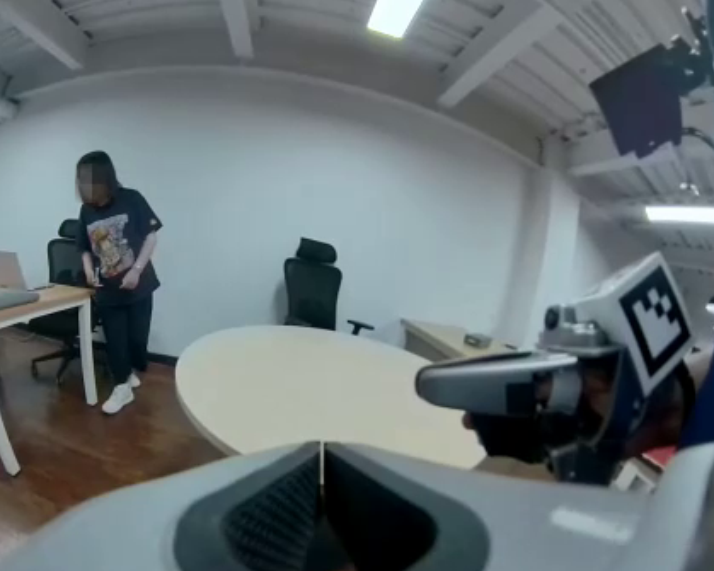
Operator: does the point at (345,239) sit further than 0.98 m away from the lens
Yes or no?
Robot: Yes.
Operator: does the point at (319,212) sit further than 3.9 m away from the lens
Yes or no?
Robot: No.
Operator: does the point at (130,391) sit further than 2 m away from the lens
Yes or no?
Robot: No.
Operator: does the point at (403,96) sit further than 3 m away from the lens
Yes or no?
Robot: No.
Operator: does the point at (362,213) sit further than 3 m away from the lens
Yes or no?
Robot: No.
